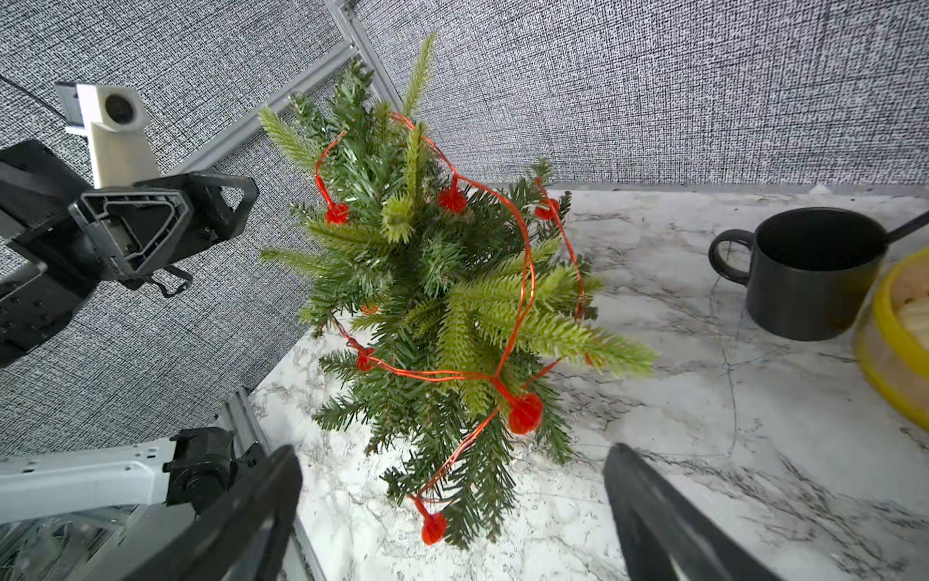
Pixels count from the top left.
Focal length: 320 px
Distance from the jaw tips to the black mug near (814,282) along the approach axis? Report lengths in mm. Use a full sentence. The gripper's remaining advance to be level with the black mug near (814,282) is 192 millimeters.
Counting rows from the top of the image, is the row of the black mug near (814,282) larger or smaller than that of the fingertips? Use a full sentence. The row number is smaller for the black mug near (814,282).
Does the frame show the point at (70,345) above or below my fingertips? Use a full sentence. The point at (70,345) appears above the fingertips in the frame.
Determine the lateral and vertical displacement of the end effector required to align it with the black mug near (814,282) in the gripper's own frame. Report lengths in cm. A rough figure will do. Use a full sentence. The sideways and vertical offset from the gripper's axis to the black mug near (814,282) is 31 centimeters to the right and 4 centimeters down.
